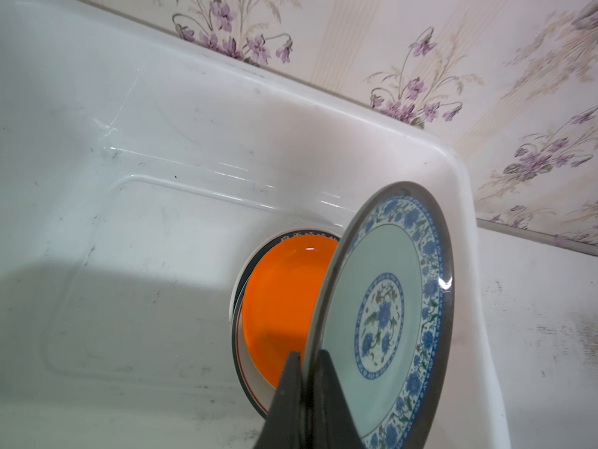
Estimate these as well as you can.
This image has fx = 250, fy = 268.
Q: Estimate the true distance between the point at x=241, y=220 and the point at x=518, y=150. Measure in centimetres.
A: 39.5 cm.
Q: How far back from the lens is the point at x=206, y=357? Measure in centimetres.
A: 26.9 cm.
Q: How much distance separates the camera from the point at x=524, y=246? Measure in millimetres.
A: 456 mm.
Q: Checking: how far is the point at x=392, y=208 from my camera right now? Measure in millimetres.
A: 122 mm.
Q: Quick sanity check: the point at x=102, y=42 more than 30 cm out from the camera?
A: Nope.
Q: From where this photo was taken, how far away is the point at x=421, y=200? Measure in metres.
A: 0.127 m.
